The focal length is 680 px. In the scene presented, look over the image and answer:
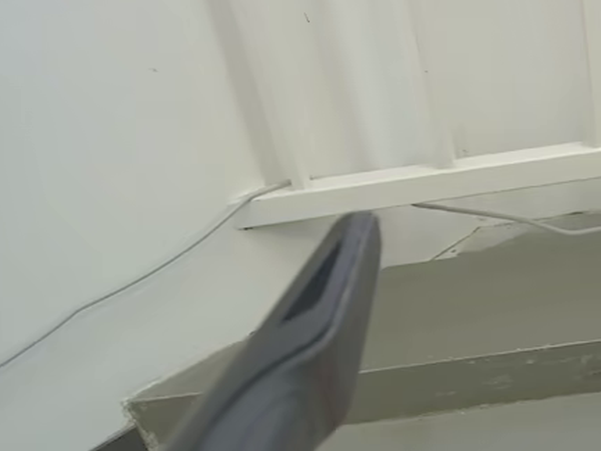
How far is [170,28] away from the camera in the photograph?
810 millimetres

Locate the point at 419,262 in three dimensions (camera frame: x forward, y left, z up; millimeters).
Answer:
(1030, -179, -57)

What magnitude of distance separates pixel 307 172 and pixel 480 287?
0.923ft

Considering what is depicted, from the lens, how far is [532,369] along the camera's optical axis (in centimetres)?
77.2

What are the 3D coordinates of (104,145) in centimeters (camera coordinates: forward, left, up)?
(81.3, 20.5, 8.9)

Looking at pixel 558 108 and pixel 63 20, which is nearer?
pixel 63 20

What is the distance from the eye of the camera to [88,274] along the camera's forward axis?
0.843 m

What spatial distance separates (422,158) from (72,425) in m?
0.571

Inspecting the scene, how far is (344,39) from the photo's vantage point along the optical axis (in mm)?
920

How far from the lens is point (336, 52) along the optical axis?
3.021 ft

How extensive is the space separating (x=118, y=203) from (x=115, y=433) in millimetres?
291

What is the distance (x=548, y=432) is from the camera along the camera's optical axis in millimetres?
740

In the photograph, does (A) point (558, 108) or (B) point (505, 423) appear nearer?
(B) point (505, 423)

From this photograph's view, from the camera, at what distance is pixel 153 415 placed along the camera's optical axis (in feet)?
3.010

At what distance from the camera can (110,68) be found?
0.791 m

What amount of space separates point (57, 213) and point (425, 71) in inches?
16.79

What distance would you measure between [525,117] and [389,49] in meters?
0.238

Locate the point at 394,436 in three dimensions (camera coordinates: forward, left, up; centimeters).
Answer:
(81.8, -11.1, -25.2)

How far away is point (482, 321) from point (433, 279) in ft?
0.452

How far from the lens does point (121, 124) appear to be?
816 millimetres
